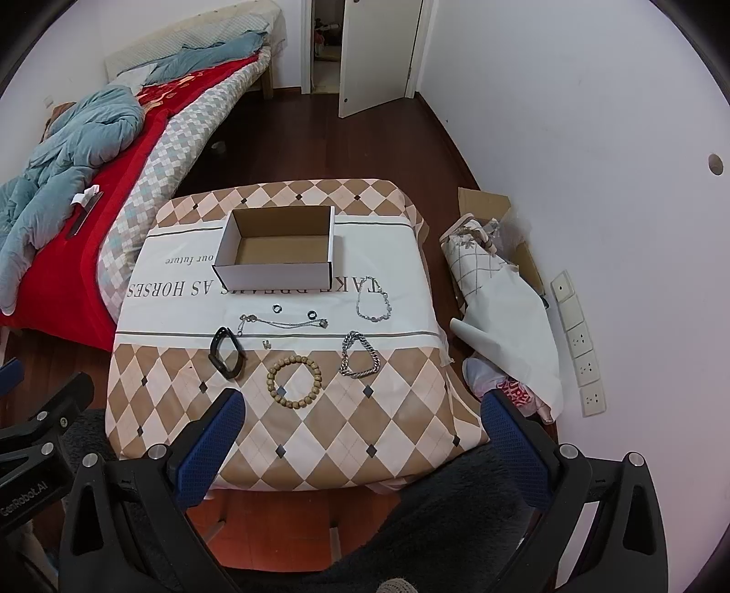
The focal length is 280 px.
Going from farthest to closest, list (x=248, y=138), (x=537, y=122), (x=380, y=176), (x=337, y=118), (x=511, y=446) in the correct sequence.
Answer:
(x=337, y=118), (x=248, y=138), (x=380, y=176), (x=537, y=122), (x=511, y=446)

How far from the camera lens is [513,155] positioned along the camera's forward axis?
2.913 ft

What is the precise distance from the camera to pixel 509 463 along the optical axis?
7.9 centimetres

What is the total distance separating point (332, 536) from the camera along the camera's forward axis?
0.545m

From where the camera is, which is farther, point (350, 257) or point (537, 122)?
point (537, 122)

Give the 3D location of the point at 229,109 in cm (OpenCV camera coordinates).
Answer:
(-59.4, -89.1, 90.6)

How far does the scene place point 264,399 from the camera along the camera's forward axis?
14.30 inches

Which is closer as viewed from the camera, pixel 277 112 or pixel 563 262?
pixel 563 262

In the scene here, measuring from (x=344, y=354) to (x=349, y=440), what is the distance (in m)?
0.124

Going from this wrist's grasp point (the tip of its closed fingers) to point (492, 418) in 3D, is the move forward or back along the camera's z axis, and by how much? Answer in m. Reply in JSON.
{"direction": "back", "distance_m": 0.033}

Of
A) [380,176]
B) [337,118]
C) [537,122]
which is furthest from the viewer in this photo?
[337,118]

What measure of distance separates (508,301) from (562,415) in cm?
42.1

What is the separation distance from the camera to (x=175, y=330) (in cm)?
39.2

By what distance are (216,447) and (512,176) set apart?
1229 millimetres

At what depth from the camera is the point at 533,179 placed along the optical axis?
2.653 ft

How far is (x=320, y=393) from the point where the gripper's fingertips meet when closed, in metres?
0.265

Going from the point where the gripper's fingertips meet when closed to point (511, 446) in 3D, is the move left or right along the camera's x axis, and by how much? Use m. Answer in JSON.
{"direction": "right", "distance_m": 0.051}

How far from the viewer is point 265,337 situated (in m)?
0.403

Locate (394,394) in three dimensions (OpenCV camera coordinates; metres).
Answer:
(0.045, 0.118, 0.383)

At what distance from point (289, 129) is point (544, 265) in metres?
1.608

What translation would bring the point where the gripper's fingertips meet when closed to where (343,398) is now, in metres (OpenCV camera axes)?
(-0.028, 0.086, 0.246)

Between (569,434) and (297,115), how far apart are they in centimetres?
227.3

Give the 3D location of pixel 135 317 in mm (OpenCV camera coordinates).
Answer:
(-418, 13, 392)

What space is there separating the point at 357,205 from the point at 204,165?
129.5 centimetres

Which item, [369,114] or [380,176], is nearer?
[380,176]

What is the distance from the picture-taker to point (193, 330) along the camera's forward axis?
0.396m

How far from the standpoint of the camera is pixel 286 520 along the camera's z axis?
0.617 m
